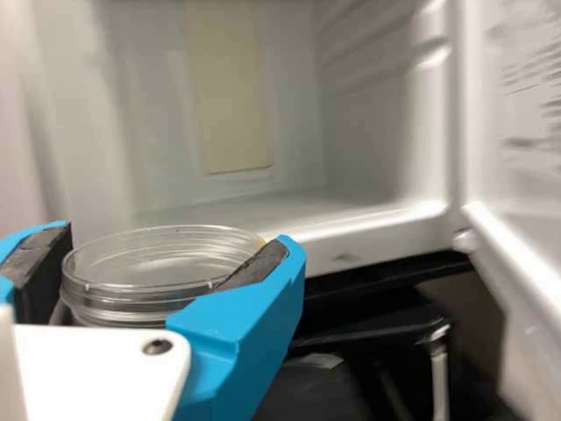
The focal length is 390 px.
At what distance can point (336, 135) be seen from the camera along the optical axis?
47.3 centimetres

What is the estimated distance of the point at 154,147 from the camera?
470mm

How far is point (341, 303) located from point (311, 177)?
0.253 meters

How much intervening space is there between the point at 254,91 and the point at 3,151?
0.293 metres

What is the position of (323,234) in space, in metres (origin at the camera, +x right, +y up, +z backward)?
(0.031, -0.018, -0.283)

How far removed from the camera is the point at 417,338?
28.9cm

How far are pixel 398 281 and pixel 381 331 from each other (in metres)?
0.039

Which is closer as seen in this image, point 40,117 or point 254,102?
point 40,117

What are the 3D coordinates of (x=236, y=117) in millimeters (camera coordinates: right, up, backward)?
(-54, 114, -488)

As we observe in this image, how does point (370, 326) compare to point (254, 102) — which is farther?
point (254, 102)

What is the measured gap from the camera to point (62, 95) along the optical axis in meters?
0.249

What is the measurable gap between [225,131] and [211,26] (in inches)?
4.70

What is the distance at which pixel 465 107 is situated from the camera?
270 mm

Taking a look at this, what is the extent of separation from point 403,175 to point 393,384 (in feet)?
0.538

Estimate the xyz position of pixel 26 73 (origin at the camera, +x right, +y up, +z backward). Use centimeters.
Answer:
(-15.8, 8.5, -24.7)

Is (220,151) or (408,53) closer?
(408,53)

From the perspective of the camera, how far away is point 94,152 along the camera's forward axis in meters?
0.252

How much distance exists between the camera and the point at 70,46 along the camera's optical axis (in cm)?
24.8

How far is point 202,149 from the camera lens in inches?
19.11

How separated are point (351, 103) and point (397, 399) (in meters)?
0.285

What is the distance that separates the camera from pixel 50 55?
0.803 feet
